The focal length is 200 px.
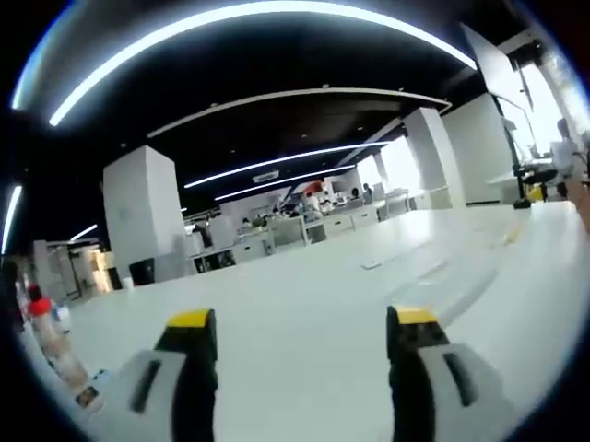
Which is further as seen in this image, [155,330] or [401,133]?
[401,133]

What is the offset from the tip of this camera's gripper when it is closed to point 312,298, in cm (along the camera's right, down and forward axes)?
(3.2, 11.7, 27.2)

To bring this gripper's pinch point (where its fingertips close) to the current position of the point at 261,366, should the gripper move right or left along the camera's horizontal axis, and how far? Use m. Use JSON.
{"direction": "left", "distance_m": 0.049}

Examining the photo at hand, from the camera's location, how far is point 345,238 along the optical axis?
0.981 meters

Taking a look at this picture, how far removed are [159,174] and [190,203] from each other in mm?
2595

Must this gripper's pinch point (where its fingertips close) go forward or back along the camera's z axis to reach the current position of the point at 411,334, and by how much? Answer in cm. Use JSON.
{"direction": "back", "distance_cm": 5.8}

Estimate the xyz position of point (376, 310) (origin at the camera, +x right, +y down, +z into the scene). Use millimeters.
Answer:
(127, 146, 276)

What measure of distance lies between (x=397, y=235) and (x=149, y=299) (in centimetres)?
109.4

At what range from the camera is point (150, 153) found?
231.7cm

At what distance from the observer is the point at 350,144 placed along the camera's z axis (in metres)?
5.115

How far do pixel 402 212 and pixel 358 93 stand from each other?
2316mm

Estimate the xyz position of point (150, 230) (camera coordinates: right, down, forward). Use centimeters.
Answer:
(-209.6, 13.3, 216.0)

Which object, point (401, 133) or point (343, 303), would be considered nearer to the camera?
point (343, 303)

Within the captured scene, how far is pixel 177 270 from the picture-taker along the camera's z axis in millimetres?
1266

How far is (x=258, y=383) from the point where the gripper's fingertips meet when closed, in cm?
16.0

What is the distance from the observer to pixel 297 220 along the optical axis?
8.033 feet

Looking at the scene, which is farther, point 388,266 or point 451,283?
point 388,266

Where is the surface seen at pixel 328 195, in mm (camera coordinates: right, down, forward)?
(795, -691, 5185)

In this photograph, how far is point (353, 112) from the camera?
363.6 centimetres

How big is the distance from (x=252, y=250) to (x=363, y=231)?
1.656 m

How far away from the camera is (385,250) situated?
0.581 meters

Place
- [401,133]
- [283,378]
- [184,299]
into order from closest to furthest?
[283,378] < [184,299] < [401,133]

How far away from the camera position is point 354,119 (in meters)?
3.929

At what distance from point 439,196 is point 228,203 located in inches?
216.66

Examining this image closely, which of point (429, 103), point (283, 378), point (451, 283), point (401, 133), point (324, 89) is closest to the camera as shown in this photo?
point (283, 378)

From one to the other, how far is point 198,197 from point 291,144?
9.950 ft

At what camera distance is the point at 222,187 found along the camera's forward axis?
5.158m
